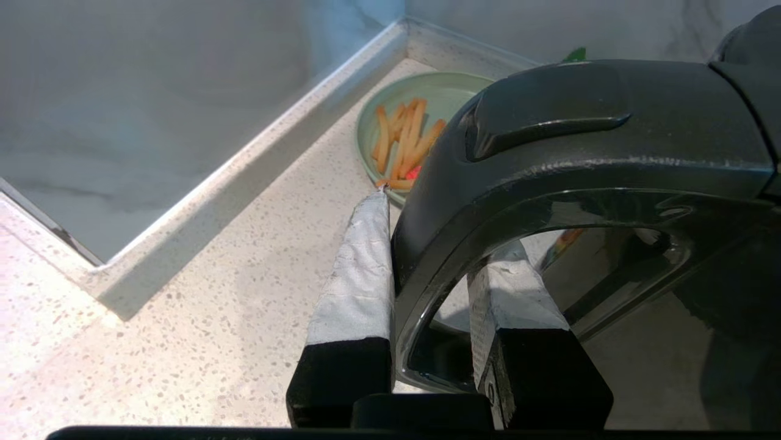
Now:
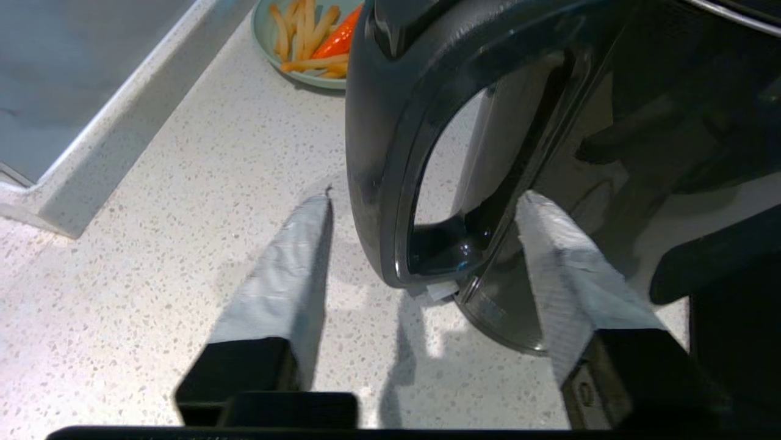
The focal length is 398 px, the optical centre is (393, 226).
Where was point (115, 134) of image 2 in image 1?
[194, 220]
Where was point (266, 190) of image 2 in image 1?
hidden
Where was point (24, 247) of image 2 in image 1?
[73, 317]
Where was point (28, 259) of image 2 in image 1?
[73, 332]
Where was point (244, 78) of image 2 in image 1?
[335, 177]
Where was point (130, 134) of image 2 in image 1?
[209, 219]
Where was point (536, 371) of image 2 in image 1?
out of view
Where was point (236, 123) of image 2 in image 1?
[315, 227]
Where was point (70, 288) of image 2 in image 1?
[103, 380]
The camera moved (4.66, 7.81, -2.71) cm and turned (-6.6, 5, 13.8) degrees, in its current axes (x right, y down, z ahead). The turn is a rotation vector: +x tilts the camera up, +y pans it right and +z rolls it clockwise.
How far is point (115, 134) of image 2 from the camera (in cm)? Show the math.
In image 1: (194, 220)
Lens distortion: small
With the camera's turn undone = (194, 220) rotated by (6.6, -5, -13.8) degrees = (147, 227)
Parallax in y = 227 - 134 = 93 px
Pixels from centre = 227 - 226 = 1 px
Depth = (focal length × move down - pixels from centre × move ahead) / parallax = (398 × 7.81 - 1 × (-2.71)) / 93 = (3108.38 - (-2.71)) / 93 = 3111.09 / 93 = 33.5 cm
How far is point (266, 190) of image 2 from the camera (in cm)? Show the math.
In image 1: hidden, so can't triangulate
Depth ≈ 34.1 cm
